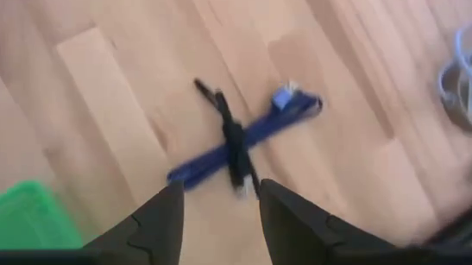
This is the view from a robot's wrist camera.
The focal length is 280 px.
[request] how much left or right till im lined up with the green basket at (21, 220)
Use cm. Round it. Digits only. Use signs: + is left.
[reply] 16
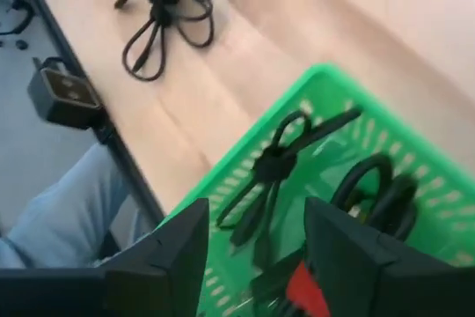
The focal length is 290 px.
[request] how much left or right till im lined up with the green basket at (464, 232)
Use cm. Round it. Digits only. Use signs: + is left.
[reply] -10
